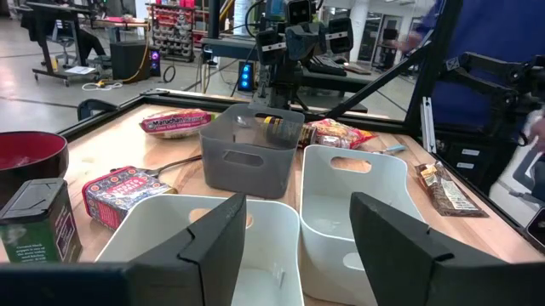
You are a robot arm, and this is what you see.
camera range to the surface at <98, 59> = 418 cm.
depth of the surface at <366, 212> = 9 cm.
depth to the surface at <432, 71> = 68 cm.
Euclidean distance the surface at <366, 212> to the surface at <65, 199> = 26 cm.
estimated depth of the surface at <60, 93> = 334 cm.
the surface at <207, 36> distance to camera = 119 cm.
range to the surface at <65, 199> = 24 cm.
